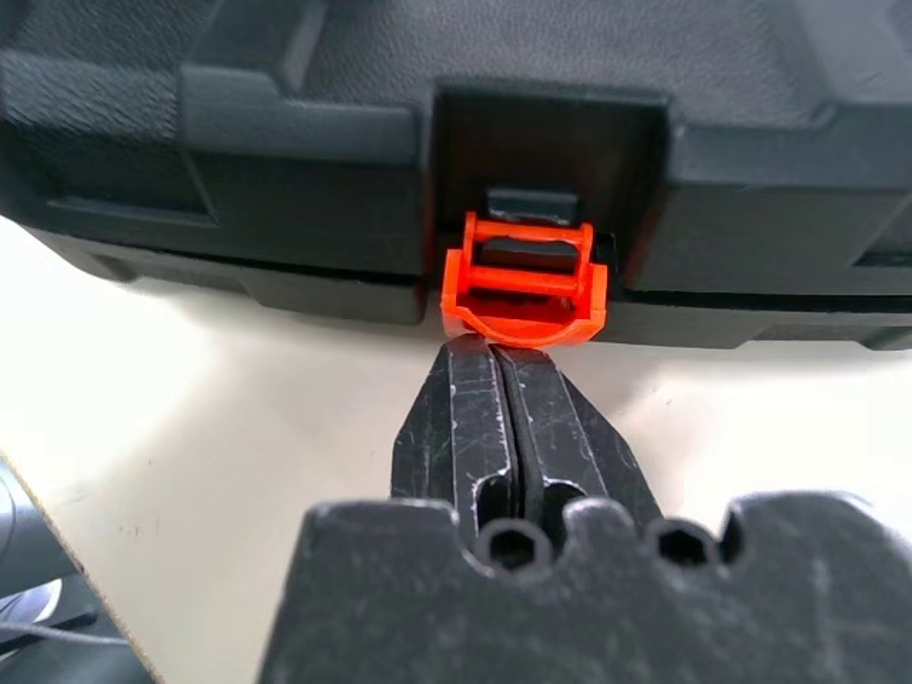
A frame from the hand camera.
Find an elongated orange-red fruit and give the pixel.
I don't see any elongated orange-red fruit in this image.
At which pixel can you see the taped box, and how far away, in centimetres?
I can't see the taped box here.
